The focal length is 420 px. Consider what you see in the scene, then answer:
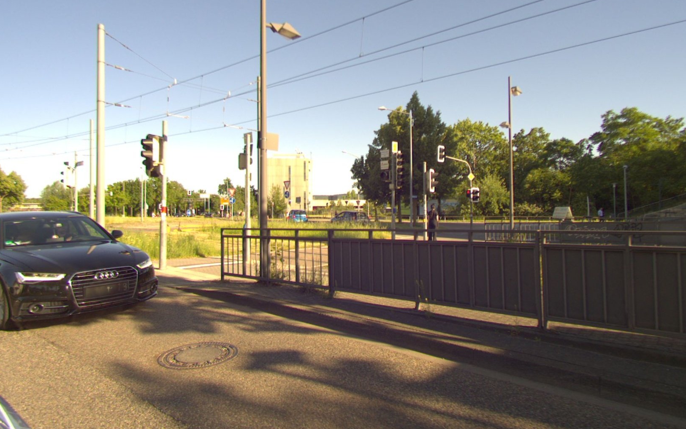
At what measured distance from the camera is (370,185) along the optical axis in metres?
41.8

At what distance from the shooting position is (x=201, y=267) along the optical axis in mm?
10354

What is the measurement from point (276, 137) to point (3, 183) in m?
91.5

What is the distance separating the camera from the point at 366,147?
50.7 meters

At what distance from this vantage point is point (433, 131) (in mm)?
39454

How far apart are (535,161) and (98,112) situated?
7087 cm

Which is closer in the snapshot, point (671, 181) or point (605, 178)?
point (605, 178)

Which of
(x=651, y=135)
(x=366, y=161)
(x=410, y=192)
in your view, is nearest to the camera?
(x=410, y=192)

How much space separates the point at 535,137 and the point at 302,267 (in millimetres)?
70733

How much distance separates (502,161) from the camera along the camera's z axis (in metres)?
74.5

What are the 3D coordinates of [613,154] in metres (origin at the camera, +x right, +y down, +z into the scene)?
(39.93, -8.63, 62.64)

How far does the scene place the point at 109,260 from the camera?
256 inches

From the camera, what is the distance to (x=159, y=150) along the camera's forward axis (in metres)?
9.94

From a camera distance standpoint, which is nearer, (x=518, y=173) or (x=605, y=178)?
(x=605, y=178)

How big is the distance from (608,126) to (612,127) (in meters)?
1.12

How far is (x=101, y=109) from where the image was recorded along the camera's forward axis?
668 inches

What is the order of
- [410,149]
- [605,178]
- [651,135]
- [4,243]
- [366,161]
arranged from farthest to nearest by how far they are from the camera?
[651,135]
[366,161]
[410,149]
[605,178]
[4,243]

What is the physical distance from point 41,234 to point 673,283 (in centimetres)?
928

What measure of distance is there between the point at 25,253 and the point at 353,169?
43.8 metres

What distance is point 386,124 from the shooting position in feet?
158

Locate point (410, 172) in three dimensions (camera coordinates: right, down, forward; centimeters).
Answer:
(569, -349, 3551)

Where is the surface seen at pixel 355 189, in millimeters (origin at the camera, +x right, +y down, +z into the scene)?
(1693, -3385, 58802)

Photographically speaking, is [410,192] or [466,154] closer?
[410,192]
